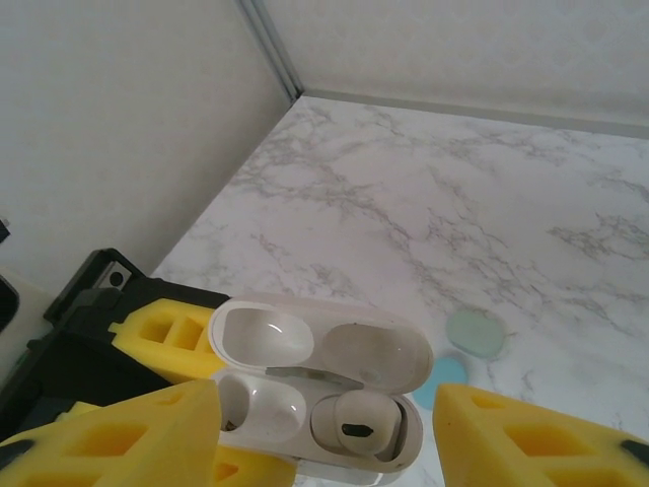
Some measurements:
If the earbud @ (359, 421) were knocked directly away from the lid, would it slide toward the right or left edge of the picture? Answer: Right
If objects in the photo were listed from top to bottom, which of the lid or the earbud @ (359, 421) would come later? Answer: The earbud
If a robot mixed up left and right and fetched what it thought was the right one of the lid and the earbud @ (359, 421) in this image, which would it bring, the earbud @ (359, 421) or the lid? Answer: The lid
